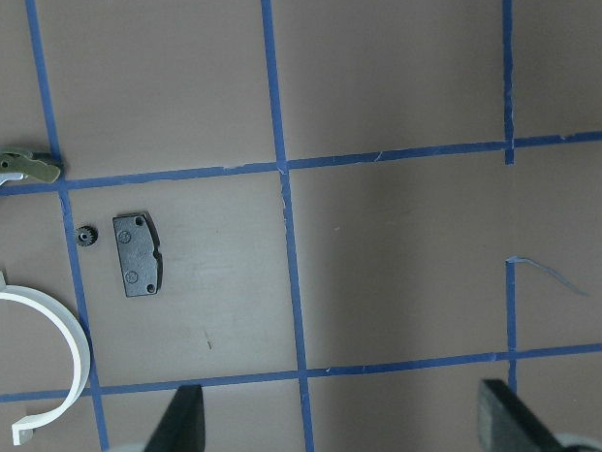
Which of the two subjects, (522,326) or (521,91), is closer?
(521,91)

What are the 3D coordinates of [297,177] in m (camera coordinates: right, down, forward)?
(-0.004, -0.052, 0.485)

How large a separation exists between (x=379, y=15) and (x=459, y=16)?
0.08m

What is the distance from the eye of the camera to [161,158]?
0.48 meters

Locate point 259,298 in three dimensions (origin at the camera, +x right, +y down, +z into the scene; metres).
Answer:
(-0.047, 0.081, 0.504)

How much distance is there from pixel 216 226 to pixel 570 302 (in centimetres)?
40.5

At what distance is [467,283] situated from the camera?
0.50 metres

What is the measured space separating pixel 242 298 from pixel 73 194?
0.22 metres

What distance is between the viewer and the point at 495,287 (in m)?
0.50

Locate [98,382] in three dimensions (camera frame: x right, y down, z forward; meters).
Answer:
(-0.235, 0.181, 0.519)

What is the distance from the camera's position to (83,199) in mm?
489

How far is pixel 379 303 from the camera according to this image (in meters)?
0.50

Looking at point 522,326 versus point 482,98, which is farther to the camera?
point 522,326

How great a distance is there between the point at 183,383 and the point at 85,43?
1.262 ft

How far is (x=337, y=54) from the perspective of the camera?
466mm

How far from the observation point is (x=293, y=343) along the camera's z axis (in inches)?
20.15

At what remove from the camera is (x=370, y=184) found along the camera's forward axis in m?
0.48

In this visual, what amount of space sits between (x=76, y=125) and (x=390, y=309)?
39.5 centimetres

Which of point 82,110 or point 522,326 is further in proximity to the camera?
point 522,326

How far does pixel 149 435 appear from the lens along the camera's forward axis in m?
0.53

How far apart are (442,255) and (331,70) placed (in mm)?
233
